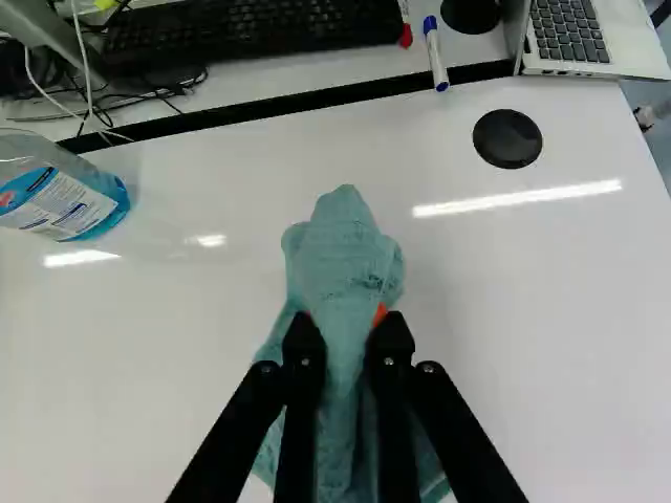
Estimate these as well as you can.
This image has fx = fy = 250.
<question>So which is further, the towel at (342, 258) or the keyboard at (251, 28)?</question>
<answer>the keyboard</answer>
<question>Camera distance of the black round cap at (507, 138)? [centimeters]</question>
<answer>33.3 centimeters</answer>
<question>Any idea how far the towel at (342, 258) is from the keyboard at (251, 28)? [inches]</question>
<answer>16.0 inches</answer>
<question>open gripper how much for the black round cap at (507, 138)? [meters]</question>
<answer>0.092 meters</answer>
